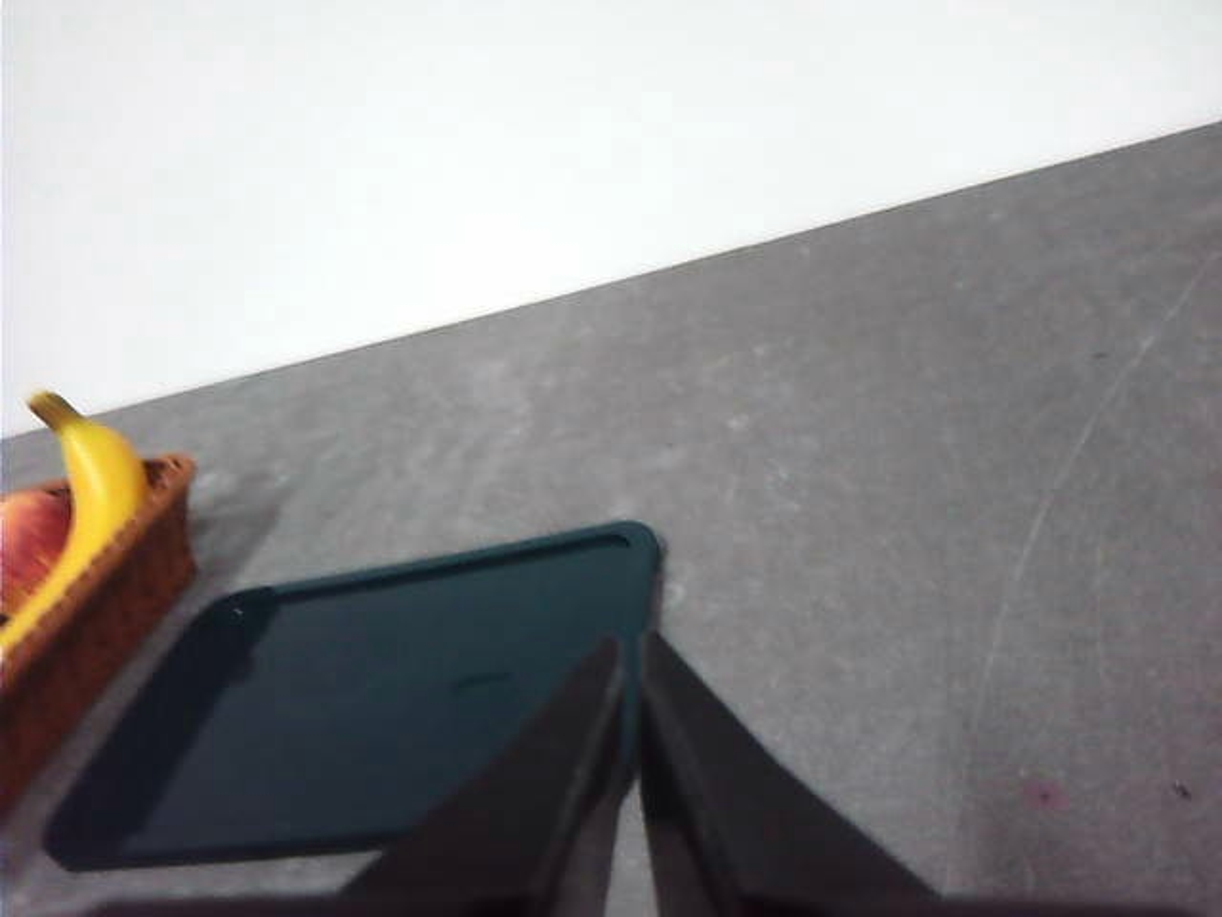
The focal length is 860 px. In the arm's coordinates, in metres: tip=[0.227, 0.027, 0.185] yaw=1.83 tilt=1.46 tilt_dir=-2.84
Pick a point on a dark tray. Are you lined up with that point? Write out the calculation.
Dark tray: pixel (365, 698)
Where the gripper would land if it went straight down: below the picture
Gap right in the picture ≈ -0.175 m
Gap up in the picture ≈ 0.194 m
Picture right, in the arm's axes = (cos(yaw), sin(yaw)) = (cos(1.83), sin(1.83)) = (-0.256, 0.967)
Picture up, in the arm's axes = (-sin(yaw), cos(yaw)) = (-0.967, -0.256)
Move = gap right * picture right + gap up * picture up = -0.175 * (-0.256, 0.967) + 0.194 * (-0.967, -0.256) = (-0.143, -0.219) m
Goal = tip + move = (0.227, 0.027) + (-0.143, -0.219) = (0.084, -0.192) m
Distance to move = sqrt((-0.143)^2 + (-0.219)^2) = 0.262 m
Lined up (within 0.02 m)? 0.262 >= 0.02, so no
